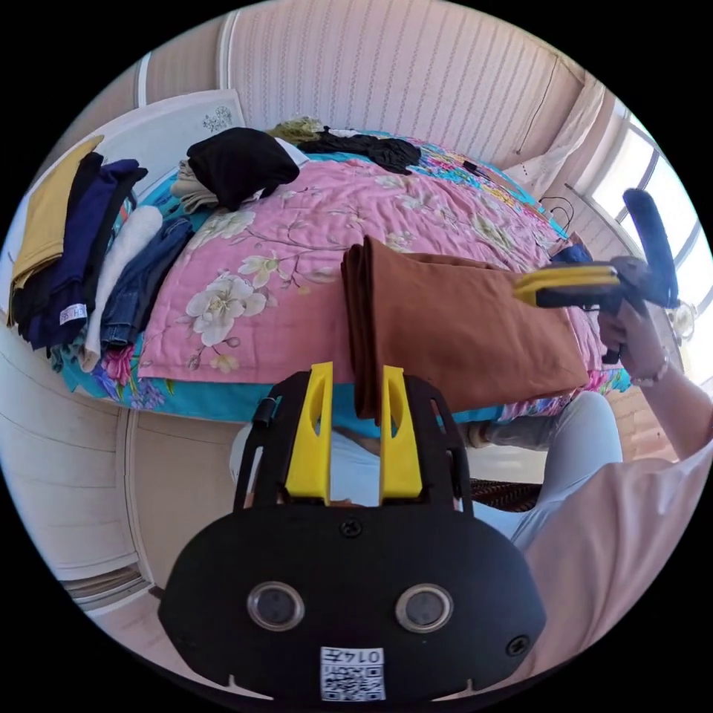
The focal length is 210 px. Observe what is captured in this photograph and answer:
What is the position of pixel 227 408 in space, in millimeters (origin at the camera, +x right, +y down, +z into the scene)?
(-207, 71, 291)

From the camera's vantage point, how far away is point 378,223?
1.322ft

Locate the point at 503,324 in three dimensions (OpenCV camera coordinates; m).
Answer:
(0.255, -0.069, 0.312)

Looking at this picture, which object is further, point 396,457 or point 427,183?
point 427,183

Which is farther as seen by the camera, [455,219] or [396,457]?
[455,219]

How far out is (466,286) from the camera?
31.8 centimetres

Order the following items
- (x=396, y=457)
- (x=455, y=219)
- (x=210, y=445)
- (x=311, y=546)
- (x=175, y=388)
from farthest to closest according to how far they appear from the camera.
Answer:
(x=210, y=445) → (x=455, y=219) → (x=175, y=388) → (x=396, y=457) → (x=311, y=546)

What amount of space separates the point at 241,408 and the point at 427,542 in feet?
1.063

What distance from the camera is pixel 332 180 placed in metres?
0.477

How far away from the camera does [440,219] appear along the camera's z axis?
1.589ft

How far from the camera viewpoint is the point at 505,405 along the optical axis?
35.7cm

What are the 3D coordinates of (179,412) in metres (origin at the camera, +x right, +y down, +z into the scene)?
(-0.318, 0.087, 0.285)

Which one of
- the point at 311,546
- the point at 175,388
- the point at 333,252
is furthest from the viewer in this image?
the point at 333,252

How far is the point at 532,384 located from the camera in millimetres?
309

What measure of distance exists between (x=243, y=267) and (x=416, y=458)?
0.378 m

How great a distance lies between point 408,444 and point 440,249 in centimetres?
46.1

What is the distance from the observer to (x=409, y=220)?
442 millimetres

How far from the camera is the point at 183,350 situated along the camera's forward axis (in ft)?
0.838

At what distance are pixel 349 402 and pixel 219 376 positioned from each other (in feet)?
0.641

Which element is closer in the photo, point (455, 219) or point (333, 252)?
point (333, 252)

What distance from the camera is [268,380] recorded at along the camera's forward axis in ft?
0.905

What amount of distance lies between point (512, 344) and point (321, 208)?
0.497 meters

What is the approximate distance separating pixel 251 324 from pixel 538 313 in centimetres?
56.8
